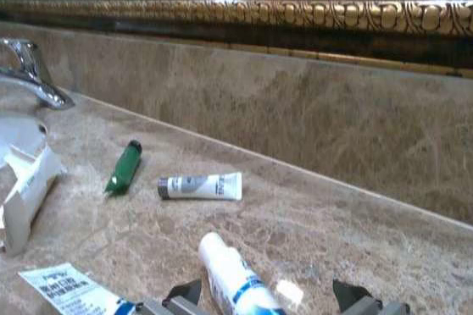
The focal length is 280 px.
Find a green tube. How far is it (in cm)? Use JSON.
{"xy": [124, 167], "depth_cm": 41.7}
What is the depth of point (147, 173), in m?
0.444
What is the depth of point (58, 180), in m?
0.438
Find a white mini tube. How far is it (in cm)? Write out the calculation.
Location: (199, 187)
Edge pixels: (158, 186), (242, 186)
Apparent size = 242 - 158 = 84 px
Real size ≈ 11.5 cm
Depth = focal length × real size / apparent size = 280 × 11.5 / 84 = 38.3 cm
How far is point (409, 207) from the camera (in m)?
0.350
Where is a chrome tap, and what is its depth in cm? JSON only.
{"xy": [14, 70], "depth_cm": 64.9}
